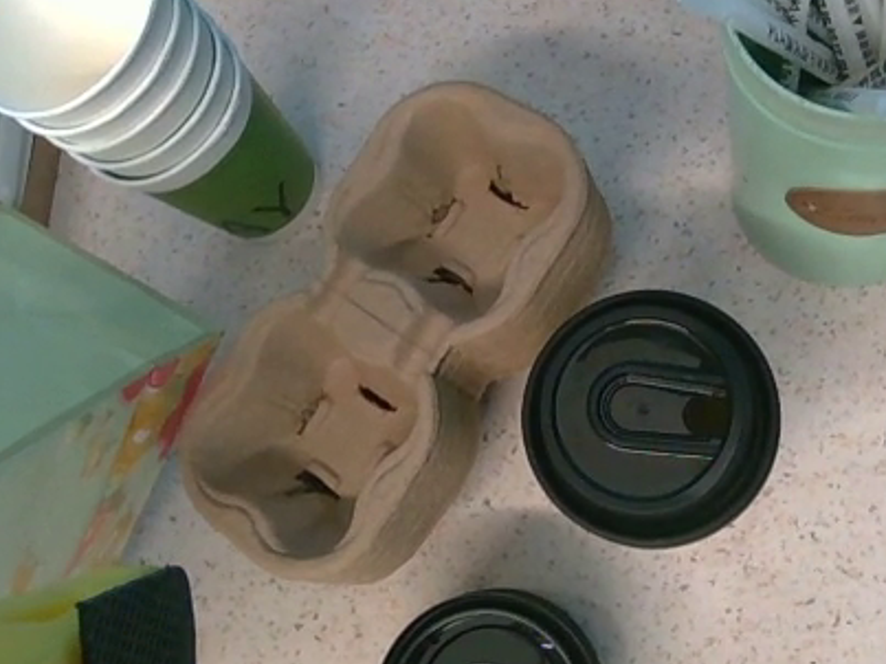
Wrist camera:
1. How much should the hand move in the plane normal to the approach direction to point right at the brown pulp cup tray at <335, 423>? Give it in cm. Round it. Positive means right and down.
(-9, 15)
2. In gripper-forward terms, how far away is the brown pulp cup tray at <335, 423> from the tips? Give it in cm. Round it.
25
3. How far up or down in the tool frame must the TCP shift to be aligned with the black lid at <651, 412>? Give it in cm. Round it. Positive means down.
9
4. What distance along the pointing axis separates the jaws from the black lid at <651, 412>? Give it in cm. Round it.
17
